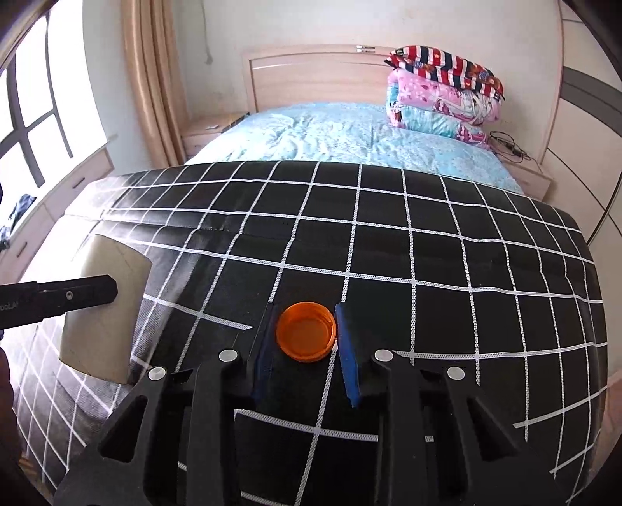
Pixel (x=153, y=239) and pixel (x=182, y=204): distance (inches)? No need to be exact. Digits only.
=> 2
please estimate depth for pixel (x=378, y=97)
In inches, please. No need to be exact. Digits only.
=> 53
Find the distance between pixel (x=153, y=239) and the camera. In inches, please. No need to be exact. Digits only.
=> 8
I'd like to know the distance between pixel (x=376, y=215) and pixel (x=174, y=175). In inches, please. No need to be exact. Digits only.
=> 11
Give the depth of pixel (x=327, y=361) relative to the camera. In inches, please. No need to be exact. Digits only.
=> 5
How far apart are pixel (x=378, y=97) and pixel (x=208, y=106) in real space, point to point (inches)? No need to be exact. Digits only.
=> 55
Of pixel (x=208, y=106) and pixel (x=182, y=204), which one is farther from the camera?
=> pixel (x=208, y=106)
